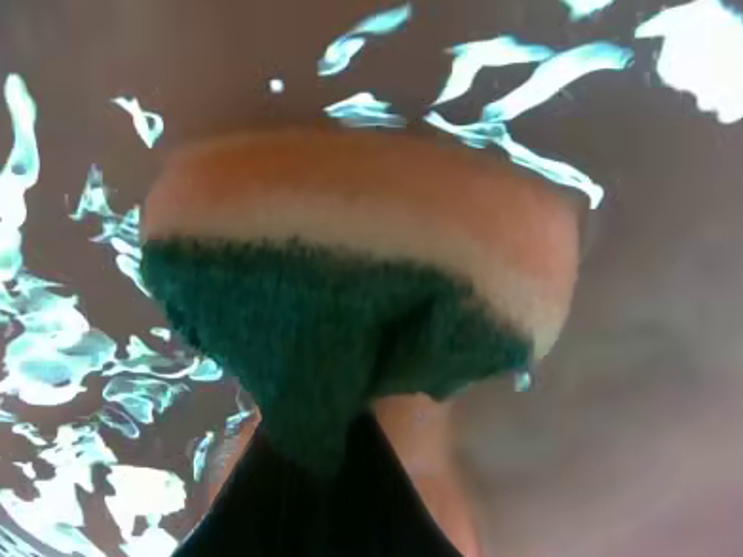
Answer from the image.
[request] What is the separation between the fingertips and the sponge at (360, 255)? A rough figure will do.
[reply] 0.03 m
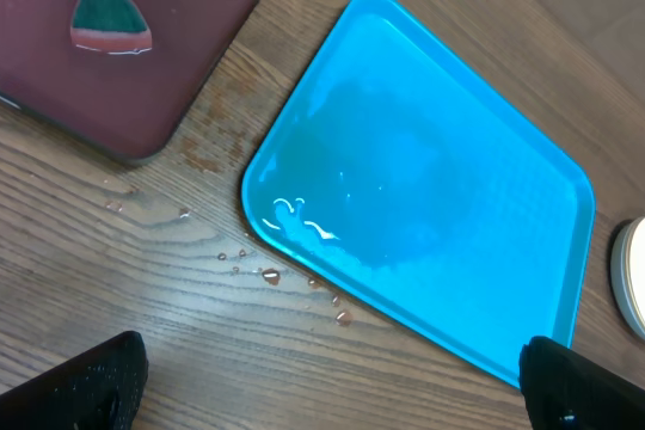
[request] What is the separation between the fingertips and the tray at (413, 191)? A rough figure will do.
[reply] 0.32 m
